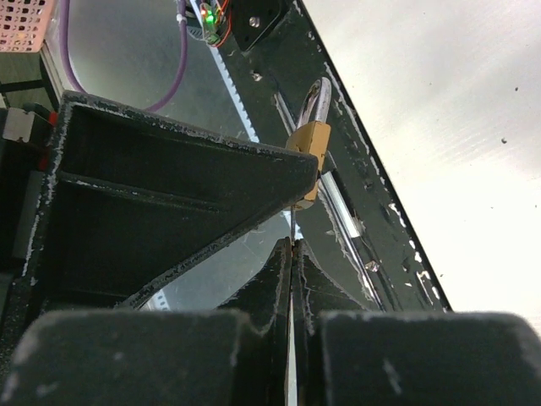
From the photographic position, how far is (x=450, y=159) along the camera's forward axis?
279 mm

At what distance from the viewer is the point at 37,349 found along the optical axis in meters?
0.034

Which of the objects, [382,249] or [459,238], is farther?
[382,249]

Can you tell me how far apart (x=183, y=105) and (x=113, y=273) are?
41.5 centimetres

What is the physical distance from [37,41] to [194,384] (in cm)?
91.0

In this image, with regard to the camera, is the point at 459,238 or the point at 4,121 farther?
the point at 459,238

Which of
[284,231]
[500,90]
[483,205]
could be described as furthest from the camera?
[284,231]

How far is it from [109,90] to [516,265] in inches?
24.83

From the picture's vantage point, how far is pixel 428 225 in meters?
0.301

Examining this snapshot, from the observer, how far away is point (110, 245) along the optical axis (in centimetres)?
11.6

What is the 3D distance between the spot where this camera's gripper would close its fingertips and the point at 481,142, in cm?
19.6

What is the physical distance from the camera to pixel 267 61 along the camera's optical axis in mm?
383

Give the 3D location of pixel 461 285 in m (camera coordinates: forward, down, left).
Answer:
(0.292, 0.068, -0.158)

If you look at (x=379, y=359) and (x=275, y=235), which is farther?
(x=275, y=235)

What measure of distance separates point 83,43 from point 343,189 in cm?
57.6

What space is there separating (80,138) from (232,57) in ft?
1.118

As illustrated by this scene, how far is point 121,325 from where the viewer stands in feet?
0.114

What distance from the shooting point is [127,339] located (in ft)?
0.110

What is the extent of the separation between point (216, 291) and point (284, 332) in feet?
1.601

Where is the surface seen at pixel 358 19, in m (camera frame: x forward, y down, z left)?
(0.308, -0.157, -0.076)

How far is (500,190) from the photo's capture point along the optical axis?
259 millimetres

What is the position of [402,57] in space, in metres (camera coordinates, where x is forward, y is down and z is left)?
(0.289, -0.118, -0.108)

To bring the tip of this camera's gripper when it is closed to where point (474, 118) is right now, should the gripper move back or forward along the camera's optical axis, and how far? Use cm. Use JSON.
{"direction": "forward", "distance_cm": 11.2}

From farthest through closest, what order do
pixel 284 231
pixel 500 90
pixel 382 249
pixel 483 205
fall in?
1. pixel 284 231
2. pixel 382 249
3. pixel 483 205
4. pixel 500 90

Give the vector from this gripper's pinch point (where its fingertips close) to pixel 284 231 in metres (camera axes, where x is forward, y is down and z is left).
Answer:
(0.265, 0.015, -0.008)

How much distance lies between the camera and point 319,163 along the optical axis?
0.135 m

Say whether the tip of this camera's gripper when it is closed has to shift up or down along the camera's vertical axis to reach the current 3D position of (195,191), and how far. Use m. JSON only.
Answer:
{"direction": "up", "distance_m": 0.021}
